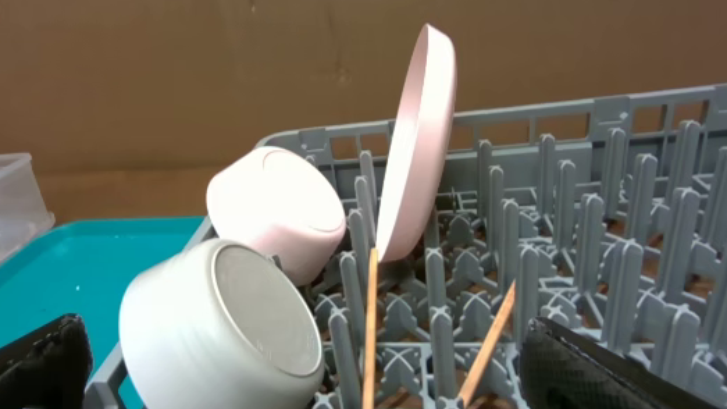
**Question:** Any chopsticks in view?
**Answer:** yes

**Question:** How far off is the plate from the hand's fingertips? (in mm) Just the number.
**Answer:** 197

